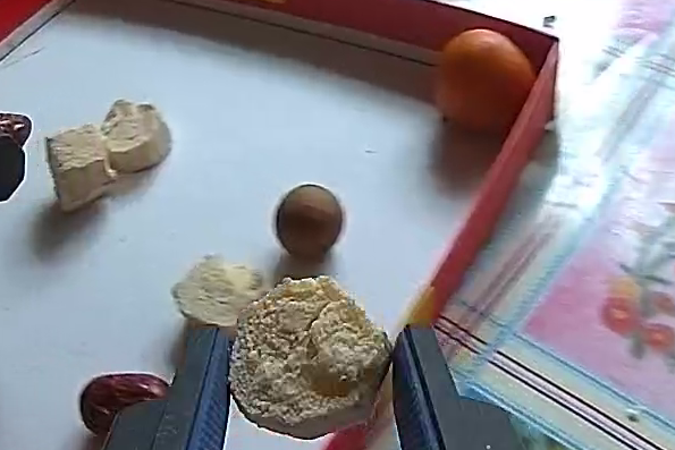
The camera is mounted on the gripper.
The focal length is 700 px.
**Question:** Taking x as the pixel column, increasing rightward, which object would argmin over x return: the pale crumbly chunk or the orange near (x=483, y=76)?
**Answer:** The pale crumbly chunk.

**Question:** Answer true or false: the orange near (x=483, y=76) is to the left of the pale crumbly chunk.
**Answer:** False.

**Question:** Would the pale crumbly chunk need a longer hook than the orange near (x=483, y=76) to pull it in to the camera?
**Answer:** No.

**Question:** In a nearest-first ordering of the orange near (x=483, y=76) and the pale crumbly chunk by distance from the camera, would placing the pale crumbly chunk second be wrong or correct?
**Answer:** Wrong.

